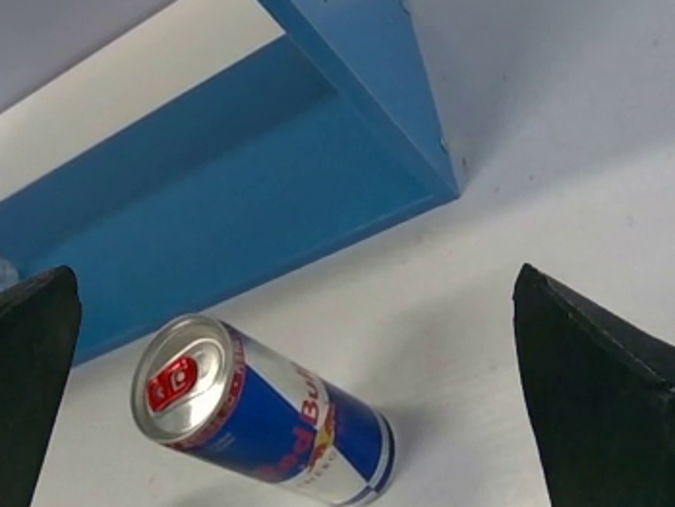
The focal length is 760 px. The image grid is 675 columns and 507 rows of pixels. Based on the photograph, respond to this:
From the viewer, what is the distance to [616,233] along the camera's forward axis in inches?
14.65

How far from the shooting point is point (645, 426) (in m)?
0.089

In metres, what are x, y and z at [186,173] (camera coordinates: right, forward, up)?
(-0.112, 0.558, 0.060)

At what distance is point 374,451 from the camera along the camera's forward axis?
0.366 m

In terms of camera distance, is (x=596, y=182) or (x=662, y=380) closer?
(x=662, y=380)

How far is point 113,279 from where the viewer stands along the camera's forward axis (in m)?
0.549

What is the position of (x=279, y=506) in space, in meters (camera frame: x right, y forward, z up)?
(-0.031, 0.407, -0.131)

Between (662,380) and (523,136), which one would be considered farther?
(523,136)

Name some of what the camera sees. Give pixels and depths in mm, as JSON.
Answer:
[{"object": "blue-silver can", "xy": [265, 417], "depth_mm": 300}]

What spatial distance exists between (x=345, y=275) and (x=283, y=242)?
50 mm

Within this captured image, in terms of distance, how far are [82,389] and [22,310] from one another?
1.417 ft

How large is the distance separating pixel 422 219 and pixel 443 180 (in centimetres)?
3.1

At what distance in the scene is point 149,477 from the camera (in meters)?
0.462

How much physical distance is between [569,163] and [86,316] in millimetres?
349

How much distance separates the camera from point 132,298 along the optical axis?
0.529 metres

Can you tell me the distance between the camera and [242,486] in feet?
1.392

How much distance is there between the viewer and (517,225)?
403 millimetres

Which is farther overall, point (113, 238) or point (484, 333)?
point (113, 238)
